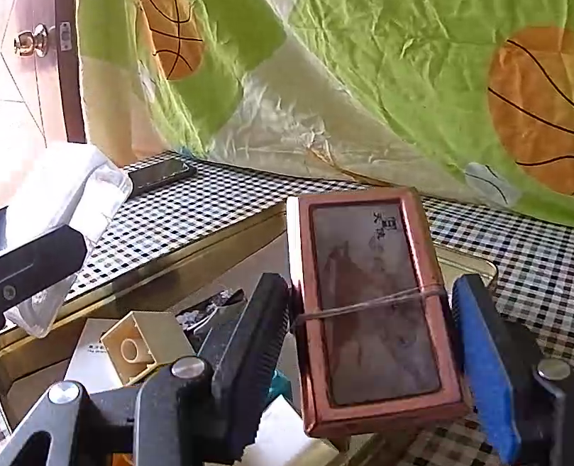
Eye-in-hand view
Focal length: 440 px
> What's the z-distance of point [536, 169] from the camera? Roughly is fine. Answer in a sentence.
I'd say 36 centimetres.
> Please report the distance between the lens and point [326, 318]. Roughly is fine. Answer in a sentence.
Its depth is about 11 centimetres.
> Between point [201, 147] and point [548, 28], what's the distance? Roughly is fine. Tell me briefly.
About 46 centimetres.
> Please tell me the depth of point [254, 103] as seen from the camera. Roughly is fine. Tell me briefly.
Estimated at 54 centimetres.
> Which would the camera see as farther away: point [548, 28] or point [277, 18]? Answer in a sentence.
Point [277, 18] is the farther one.
